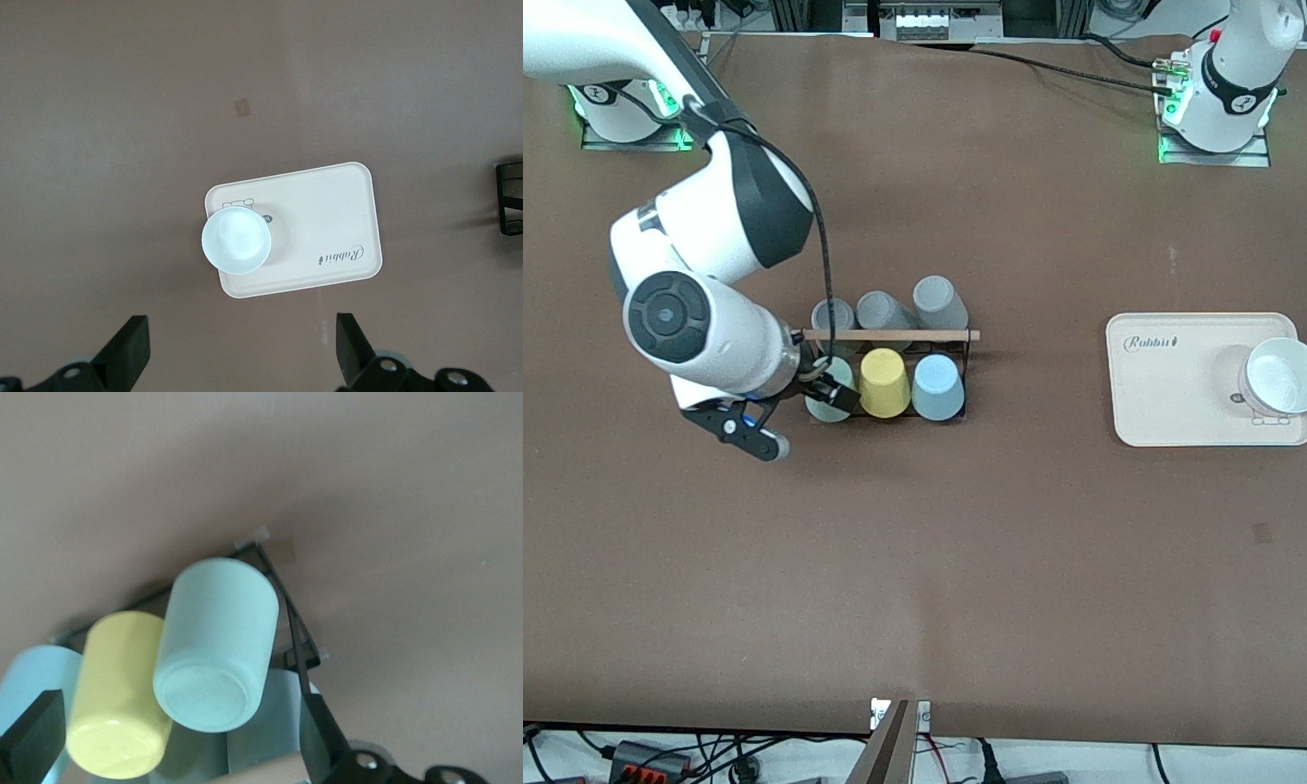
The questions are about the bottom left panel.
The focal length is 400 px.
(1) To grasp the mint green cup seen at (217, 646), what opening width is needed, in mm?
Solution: I'd say 62 mm.
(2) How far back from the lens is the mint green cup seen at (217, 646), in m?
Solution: Around 0.205 m.
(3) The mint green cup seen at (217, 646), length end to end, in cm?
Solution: Probably 10.0 cm.
